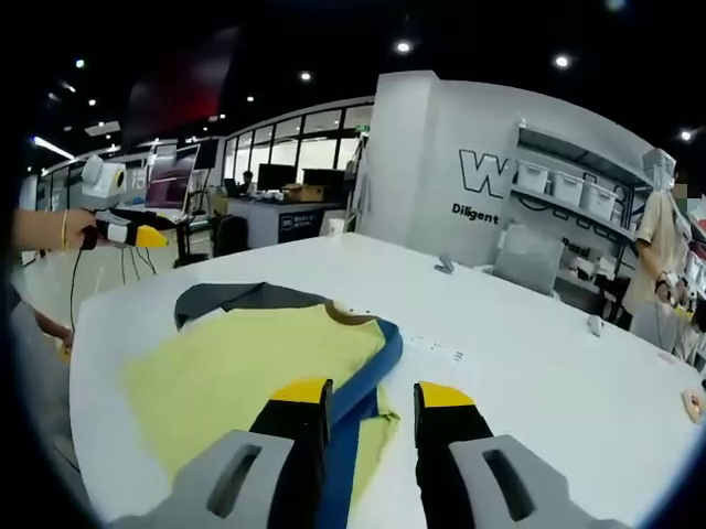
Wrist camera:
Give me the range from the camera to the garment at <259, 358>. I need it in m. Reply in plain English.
The garment at <259, 358> has a depth from the camera of 0.303 metres.
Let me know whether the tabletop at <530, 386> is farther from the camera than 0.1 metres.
Yes
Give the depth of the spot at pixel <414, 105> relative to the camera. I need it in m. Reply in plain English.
The camera sees the spot at pixel <414, 105> at a depth of 2.101 metres.
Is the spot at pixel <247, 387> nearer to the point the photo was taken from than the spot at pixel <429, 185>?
Yes
